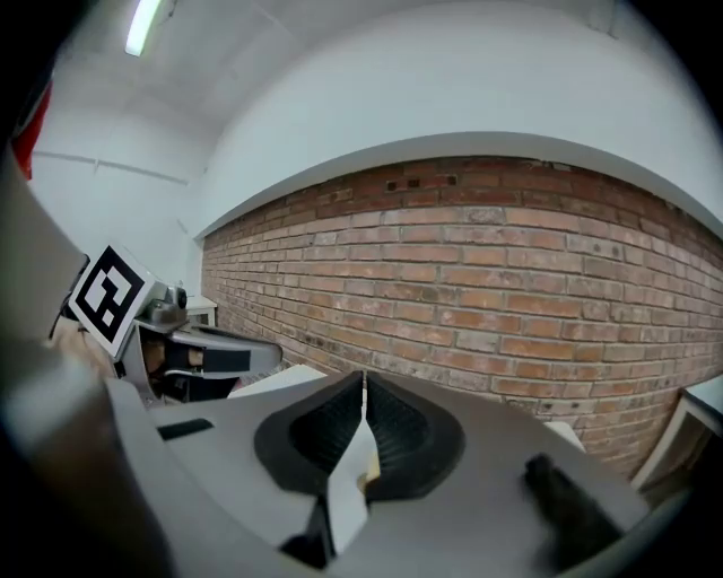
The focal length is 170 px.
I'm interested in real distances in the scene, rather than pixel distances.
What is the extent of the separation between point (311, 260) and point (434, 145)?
1.953ft

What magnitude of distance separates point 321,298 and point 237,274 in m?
0.84

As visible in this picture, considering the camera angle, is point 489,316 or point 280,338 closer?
point 489,316

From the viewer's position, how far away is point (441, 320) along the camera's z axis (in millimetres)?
457

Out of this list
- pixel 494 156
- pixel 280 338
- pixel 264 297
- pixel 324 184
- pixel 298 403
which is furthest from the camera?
pixel 264 297

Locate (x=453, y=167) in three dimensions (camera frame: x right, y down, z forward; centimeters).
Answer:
(28.3, -37.9, 43.4)

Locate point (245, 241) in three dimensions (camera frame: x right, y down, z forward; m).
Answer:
(-0.799, -0.322, 1.006)

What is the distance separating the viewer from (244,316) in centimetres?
98.9

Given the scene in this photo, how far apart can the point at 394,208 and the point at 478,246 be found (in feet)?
0.93

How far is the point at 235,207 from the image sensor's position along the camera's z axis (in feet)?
2.69

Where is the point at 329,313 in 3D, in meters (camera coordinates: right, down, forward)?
(-0.130, 0.096, 0.643)

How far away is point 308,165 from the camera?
1.711 ft

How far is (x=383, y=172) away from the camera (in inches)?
21.40

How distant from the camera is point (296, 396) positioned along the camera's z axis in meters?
0.07

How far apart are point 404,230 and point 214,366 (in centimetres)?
53.6

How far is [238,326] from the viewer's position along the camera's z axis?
1.04m

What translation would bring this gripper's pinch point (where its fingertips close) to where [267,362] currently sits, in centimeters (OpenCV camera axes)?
(-8.0, 1.5, 2.9)

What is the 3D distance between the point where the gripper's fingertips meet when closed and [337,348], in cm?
55.4

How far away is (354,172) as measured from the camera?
0.60m

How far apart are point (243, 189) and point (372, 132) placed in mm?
815

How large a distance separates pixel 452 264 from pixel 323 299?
1.545 feet

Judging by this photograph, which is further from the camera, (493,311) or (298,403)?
(493,311)

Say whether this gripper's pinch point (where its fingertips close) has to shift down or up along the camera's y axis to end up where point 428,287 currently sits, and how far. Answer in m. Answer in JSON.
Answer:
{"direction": "up", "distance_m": 0.056}

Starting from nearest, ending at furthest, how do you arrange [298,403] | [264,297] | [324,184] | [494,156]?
[298,403] → [494,156] → [324,184] → [264,297]

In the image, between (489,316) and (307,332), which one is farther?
(307,332)

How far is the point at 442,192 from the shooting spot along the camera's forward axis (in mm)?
455

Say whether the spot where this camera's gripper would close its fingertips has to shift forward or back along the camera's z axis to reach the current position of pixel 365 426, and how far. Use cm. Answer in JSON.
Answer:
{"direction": "forward", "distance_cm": 19.7}
